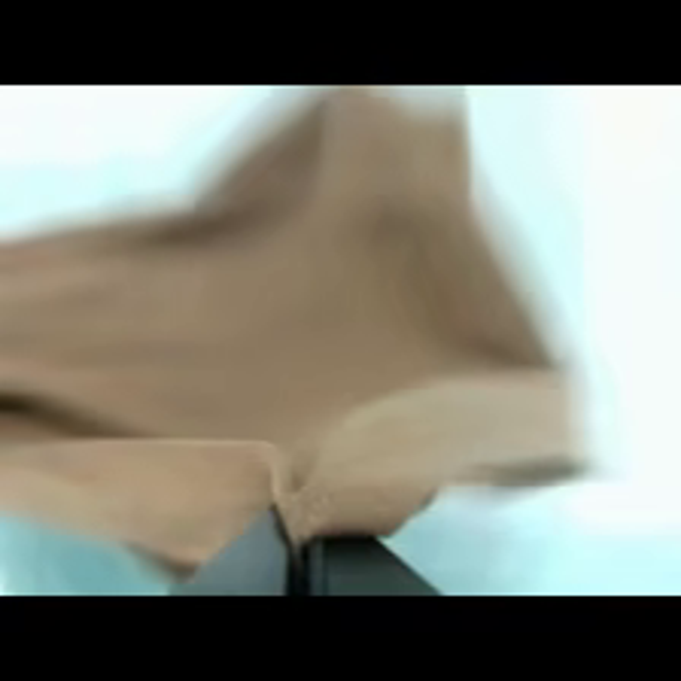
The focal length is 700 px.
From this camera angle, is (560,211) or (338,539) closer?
(338,539)

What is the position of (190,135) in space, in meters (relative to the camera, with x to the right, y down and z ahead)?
(-0.075, -0.173, 0.497)

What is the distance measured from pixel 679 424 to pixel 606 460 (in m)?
0.04

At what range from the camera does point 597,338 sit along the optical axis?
0.38 metres

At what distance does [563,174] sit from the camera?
1.283ft

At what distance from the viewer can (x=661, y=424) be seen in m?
0.37

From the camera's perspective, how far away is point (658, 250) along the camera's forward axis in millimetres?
367

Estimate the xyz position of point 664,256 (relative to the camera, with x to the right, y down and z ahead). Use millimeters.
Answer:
(193, -64, 366)

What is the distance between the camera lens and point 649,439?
371 millimetres

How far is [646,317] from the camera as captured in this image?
371 millimetres

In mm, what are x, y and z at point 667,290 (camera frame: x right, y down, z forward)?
(194, -46, 365)

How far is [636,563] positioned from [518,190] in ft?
0.71

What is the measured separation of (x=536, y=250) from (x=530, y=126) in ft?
0.24

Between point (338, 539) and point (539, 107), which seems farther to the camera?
point (539, 107)

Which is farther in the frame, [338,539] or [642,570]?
[642,570]

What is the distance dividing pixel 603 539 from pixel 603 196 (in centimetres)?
18.8

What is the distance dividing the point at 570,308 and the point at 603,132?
0.317 ft

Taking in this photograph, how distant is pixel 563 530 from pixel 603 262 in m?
0.15

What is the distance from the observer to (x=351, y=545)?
15.6 cm

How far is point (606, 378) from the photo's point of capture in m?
0.38

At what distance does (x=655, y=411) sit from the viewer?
0.37 meters
